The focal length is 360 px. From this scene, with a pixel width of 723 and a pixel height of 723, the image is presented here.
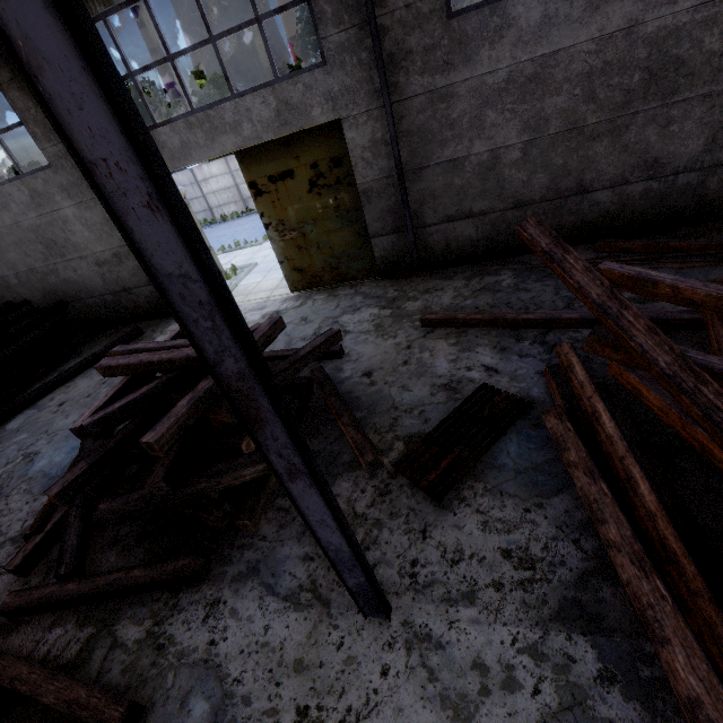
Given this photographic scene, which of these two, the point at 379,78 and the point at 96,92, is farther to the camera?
the point at 379,78

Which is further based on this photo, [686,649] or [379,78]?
[379,78]

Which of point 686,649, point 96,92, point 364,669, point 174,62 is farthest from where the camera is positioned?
point 174,62

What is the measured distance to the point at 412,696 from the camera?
2977 mm

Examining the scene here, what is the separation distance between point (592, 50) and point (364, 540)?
30.0 feet

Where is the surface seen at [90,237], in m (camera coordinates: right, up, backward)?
(-8.13, 3.72, -10.86)

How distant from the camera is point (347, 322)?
855 centimetres

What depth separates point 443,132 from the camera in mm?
7750

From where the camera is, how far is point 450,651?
3.15 metres

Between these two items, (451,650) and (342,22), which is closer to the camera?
(451,650)

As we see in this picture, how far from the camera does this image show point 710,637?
8.35 feet

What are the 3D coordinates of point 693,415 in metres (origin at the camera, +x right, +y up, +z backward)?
(2.72, -0.44, -2.96)

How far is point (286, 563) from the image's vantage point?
4.18 meters

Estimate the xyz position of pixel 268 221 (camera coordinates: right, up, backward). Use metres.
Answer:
(-2.54, 3.80, -9.84)

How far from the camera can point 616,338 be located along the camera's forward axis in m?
3.56

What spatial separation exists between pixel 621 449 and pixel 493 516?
1510mm

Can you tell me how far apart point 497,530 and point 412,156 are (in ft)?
25.2

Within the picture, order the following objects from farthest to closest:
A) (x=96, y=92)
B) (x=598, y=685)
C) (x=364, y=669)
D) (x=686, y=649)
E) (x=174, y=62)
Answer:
(x=174, y=62)
(x=364, y=669)
(x=598, y=685)
(x=686, y=649)
(x=96, y=92)

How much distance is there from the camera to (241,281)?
44.8 feet

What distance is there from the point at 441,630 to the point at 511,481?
1.76 metres

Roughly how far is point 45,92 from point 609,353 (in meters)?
4.38

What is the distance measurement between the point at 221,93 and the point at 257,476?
29.5 m

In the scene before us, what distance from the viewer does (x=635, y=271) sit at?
15.2 feet
